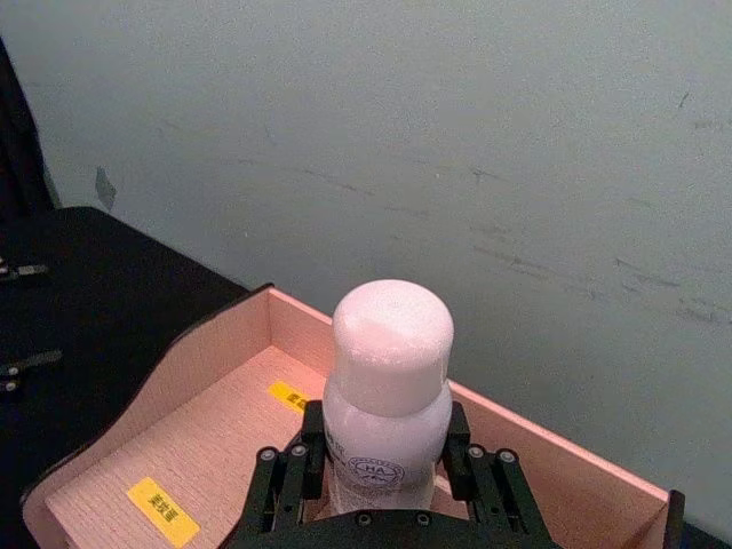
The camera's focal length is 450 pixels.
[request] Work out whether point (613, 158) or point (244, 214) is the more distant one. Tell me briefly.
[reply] I think point (244, 214).
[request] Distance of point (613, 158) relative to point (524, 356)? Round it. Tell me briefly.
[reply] It's about 7 inches.
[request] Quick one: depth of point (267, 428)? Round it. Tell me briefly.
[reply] Looks like 12 inches.
